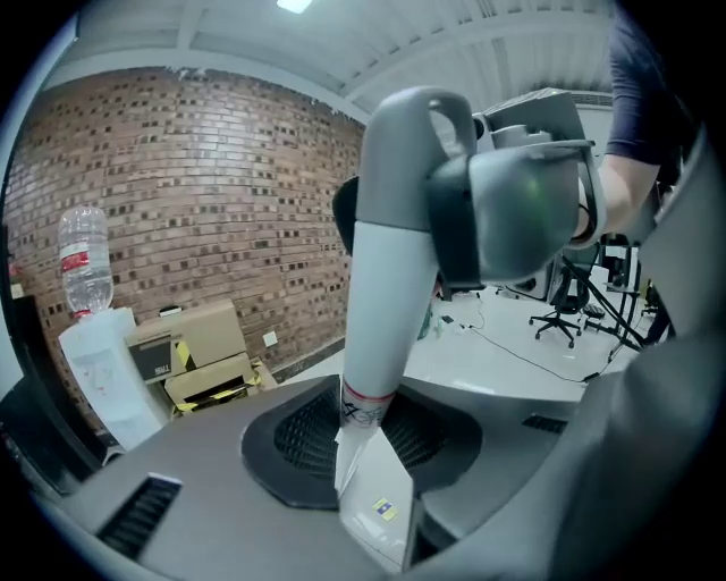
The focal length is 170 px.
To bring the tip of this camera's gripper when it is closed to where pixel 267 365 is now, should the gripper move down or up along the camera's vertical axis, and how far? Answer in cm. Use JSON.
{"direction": "down", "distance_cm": 53.8}

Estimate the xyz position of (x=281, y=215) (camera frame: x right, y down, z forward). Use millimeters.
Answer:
(-517, -481, 1094)

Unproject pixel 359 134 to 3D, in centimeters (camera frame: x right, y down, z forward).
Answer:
(3.0, -165.4, 154.0)

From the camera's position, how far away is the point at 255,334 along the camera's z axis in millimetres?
1026

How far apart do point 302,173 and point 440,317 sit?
7.231ft

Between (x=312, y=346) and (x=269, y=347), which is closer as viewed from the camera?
(x=269, y=347)

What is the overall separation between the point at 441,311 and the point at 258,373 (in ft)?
7.458

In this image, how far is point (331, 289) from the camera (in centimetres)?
147.4

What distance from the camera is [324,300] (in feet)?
4.697

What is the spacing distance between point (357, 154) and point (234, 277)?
5.427ft

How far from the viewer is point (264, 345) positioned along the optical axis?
1075mm

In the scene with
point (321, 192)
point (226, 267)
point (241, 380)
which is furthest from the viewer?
point (321, 192)

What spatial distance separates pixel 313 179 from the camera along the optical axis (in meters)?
1.237

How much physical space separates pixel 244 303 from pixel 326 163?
129.1 cm

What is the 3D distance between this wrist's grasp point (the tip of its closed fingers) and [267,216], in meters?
1.203

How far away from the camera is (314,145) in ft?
3.922

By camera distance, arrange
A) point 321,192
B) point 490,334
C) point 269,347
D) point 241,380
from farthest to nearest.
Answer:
point 490,334, point 321,192, point 269,347, point 241,380

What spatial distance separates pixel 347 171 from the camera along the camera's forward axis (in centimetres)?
148.3

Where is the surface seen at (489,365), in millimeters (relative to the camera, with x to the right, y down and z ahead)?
(1053, 650, 1082)

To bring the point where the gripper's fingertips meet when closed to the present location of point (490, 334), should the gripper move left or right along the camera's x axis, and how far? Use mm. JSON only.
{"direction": "right", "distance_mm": 1422}

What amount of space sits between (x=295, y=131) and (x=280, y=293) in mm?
1288

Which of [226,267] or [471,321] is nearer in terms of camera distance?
[226,267]

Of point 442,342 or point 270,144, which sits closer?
point 270,144

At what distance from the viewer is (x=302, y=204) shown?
1.200m

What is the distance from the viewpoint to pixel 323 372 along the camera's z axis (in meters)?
1.276

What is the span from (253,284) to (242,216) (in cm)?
43.5

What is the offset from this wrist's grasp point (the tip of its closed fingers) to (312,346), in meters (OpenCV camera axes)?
(-0.375, 0.472, 1.256)
